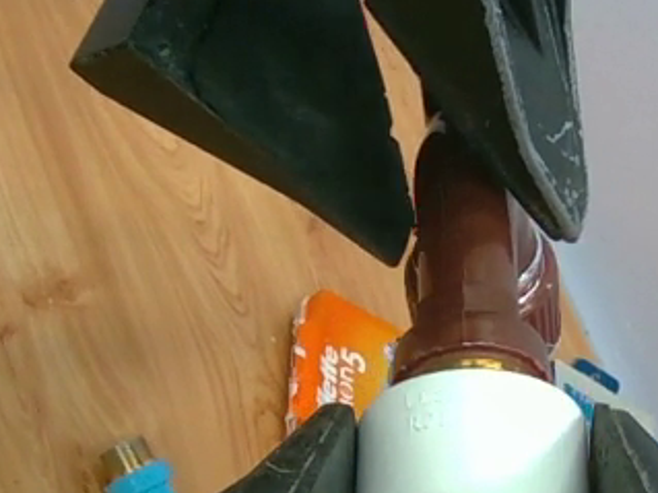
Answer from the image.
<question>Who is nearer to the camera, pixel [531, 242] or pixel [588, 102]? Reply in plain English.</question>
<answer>Pixel [531, 242] sits closer.</answer>
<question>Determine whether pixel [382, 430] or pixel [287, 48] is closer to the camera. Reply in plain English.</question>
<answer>It looks like pixel [382, 430] is nearer.</answer>
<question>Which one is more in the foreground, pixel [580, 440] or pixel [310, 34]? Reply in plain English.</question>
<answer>It looks like pixel [580, 440] is nearer.</answer>
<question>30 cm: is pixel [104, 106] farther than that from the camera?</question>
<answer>yep</answer>
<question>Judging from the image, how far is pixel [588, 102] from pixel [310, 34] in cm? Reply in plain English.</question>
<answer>About 58.0 cm.</answer>
